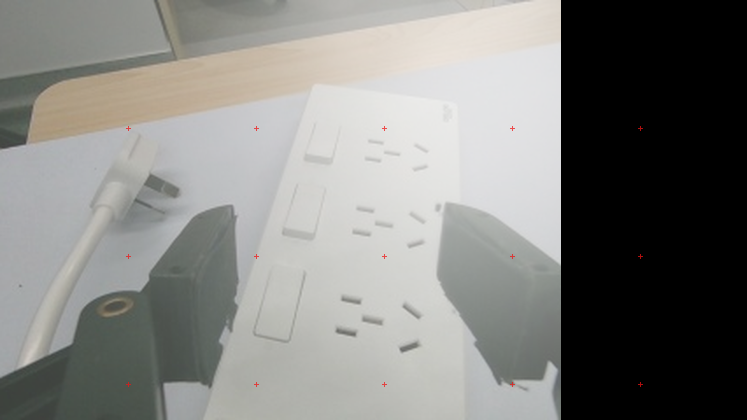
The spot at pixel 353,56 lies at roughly 32.0 centimeters from the camera.
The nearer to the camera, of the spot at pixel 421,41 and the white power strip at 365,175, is the white power strip at 365,175.
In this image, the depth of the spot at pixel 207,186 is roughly 21.6 centimeters.
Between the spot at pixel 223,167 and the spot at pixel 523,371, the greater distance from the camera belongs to the spot at pixel 223,167.
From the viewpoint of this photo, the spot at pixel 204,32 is 150.7 centimeters away.
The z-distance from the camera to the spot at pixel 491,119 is 23.7 centimeters.
